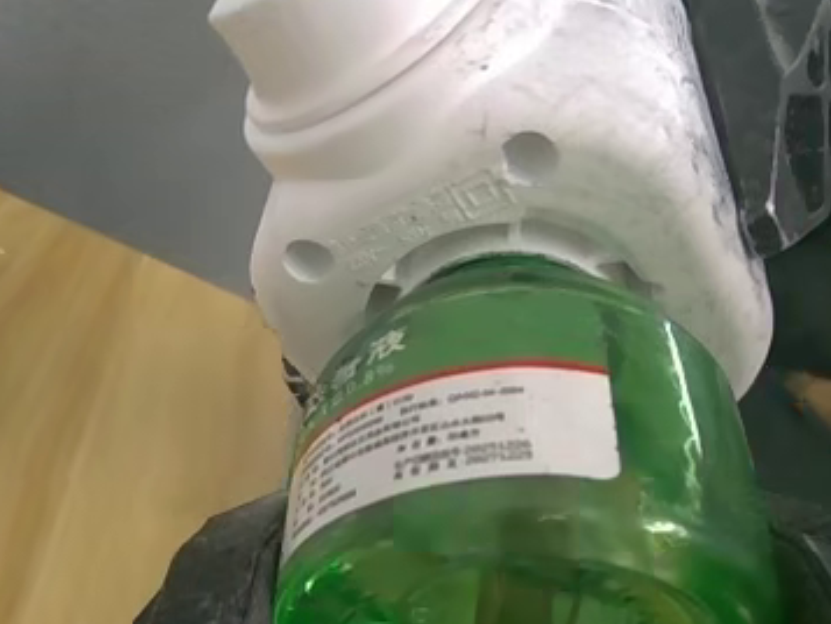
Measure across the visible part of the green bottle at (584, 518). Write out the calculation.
Real span ≈ 3.8 cm
Edges: (294, 479), (769, 544)
Span in the image = √((769 − 294)² + (544 − 479)²) = 479 px
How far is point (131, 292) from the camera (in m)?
0.53
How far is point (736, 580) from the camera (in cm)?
6.8
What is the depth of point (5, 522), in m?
0.38
